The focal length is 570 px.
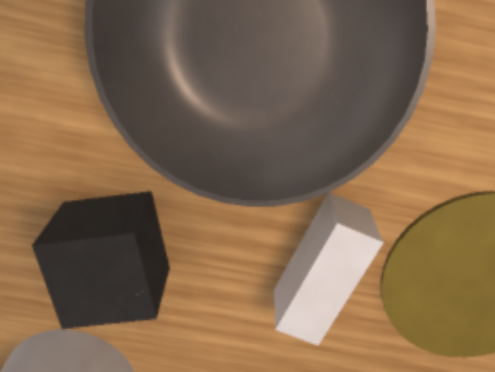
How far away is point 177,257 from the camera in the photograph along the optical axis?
302mm

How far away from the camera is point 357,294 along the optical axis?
0.310 m

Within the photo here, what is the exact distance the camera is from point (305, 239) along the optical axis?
0.952 ft

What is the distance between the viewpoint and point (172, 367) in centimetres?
33.2

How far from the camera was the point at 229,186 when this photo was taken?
26.1 centimetres

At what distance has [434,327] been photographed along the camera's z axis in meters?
0.313

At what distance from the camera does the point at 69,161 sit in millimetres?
282

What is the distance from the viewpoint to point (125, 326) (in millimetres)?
320
